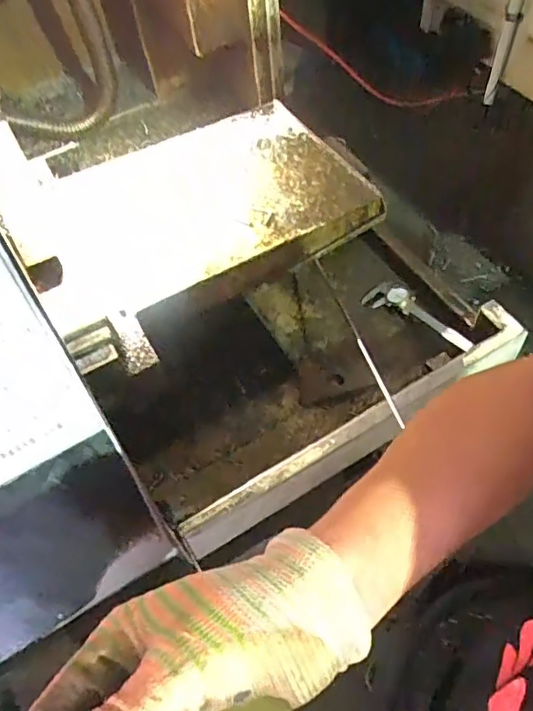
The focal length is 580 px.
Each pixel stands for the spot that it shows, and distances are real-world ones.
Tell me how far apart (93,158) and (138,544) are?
1088 millimetres

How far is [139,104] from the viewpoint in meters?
1.35

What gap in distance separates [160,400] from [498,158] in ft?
4.10

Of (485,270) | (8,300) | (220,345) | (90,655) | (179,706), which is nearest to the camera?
(179,706)

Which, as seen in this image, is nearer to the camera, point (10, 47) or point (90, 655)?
point (90, 655)

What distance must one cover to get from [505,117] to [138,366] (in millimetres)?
1233

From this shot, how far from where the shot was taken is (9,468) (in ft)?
1.18

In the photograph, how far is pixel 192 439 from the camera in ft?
3.00

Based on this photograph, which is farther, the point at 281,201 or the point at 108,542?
the point at 281,201

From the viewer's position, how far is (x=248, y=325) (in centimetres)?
101.7

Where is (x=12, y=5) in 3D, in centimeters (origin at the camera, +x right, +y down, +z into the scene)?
(-51.3, -70.9, 118.7)

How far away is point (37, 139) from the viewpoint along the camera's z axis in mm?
1203

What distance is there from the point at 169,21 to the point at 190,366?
0.66m

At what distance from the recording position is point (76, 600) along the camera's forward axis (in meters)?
0.38

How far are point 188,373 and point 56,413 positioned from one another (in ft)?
1.90

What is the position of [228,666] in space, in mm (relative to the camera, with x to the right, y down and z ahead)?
(-13, 111, 210)

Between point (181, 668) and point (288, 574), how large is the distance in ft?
0.17

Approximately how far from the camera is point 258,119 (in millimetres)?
986

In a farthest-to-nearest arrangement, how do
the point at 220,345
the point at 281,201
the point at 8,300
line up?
the point at 220,345 → the point at 281,201 → the point at 8,300

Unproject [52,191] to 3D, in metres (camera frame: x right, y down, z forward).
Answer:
(-0.338, -0.261, 0.933)

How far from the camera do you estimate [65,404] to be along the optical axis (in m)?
0.37

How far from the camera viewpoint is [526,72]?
1155 mm
